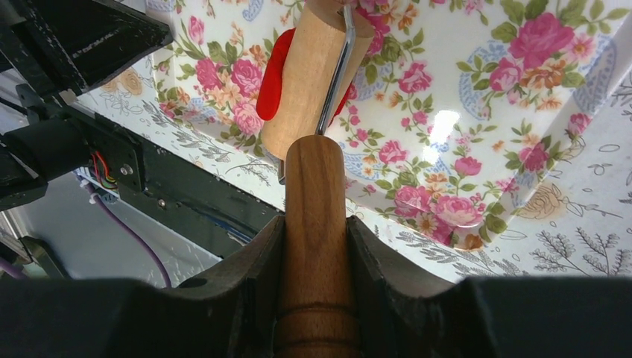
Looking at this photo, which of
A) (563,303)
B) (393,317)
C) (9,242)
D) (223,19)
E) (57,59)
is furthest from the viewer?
(9,242)

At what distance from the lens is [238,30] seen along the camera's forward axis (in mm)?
234

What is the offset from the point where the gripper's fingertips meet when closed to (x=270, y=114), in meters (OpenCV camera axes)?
(-0.028, -0.060, 0.046)

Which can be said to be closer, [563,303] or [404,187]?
[563,303]

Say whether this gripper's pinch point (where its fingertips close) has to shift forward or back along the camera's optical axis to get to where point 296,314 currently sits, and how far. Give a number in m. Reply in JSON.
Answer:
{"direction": "back", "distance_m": 0.049}

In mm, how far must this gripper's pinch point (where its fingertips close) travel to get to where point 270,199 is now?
169

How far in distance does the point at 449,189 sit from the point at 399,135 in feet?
0.17

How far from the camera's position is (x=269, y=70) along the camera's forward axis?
18.5 centimetres

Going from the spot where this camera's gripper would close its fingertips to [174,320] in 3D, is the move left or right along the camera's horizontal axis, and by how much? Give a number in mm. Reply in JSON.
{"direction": "left", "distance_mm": 19}

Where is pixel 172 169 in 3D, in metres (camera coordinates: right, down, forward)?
(-0.161, -0.014, 0.354)

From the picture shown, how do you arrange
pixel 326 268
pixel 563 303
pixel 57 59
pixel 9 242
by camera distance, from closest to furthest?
pixel 563 303
pixel 326 268
pixel 57 59
pixel 9 242

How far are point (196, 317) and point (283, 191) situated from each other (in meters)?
0.25

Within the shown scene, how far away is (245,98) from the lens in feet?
0.86

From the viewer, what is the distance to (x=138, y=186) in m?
0.39

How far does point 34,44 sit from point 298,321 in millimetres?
213

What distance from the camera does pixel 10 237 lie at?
766 millimetres

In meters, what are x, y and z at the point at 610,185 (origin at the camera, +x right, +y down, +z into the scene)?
(0.168, 0.002, 0.184)

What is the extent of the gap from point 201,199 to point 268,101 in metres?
0.20

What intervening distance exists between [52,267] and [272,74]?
2.630 feet

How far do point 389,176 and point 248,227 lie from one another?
0.18m

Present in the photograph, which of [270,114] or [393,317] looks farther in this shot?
[270,114]

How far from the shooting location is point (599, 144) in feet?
0.57

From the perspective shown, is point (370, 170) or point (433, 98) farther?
point (370, 170)

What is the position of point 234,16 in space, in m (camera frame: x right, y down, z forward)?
(-0.061, -0.119, 0.229)

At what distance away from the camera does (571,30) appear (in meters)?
0.16

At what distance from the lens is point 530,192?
202mm

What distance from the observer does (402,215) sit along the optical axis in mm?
251
